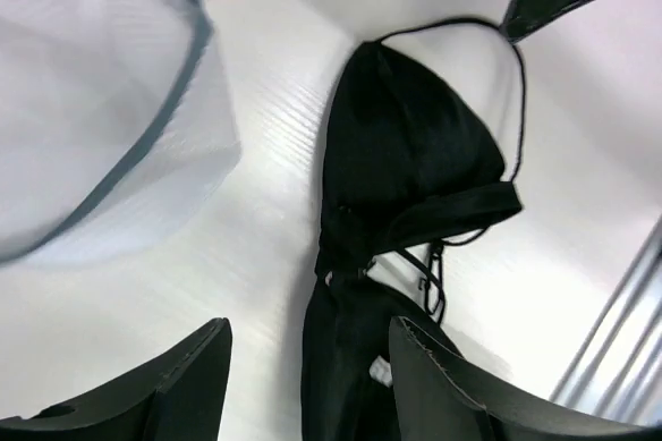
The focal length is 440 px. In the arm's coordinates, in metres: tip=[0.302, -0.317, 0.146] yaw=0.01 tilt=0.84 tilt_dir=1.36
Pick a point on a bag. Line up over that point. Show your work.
Bag: pixel (86, 135)
Where the gripper would land: (259, 291)
Error right in the image ≈ -0.098 m
Error up in the image ≈ 0.091 m
Image right, in the arm's axes = (cos(yaw), sin(yaw)) = (cos(0.01), sin(0.01)) = (1.000, 0.010)
Image up, in the arm's axes = (-sin(yaw), cos(yaw)) = (-0.010, 1.000)
Move = error right * image right + error up * image up = -0.098 * (1.000, 0.010) + 0.091 * (-0.010, 1.000) = (-0.099, 0.090) m
New position = tip + move = (0.302, -0.317) + (-0.099, 0.090) = (0.203, -0.227) m
Length of the move = sqrt((-0.099)^2 + 0.090^2) = 0.134 m
Lined up already (within 0.02 m)? 0.134 >= 0.02, so no
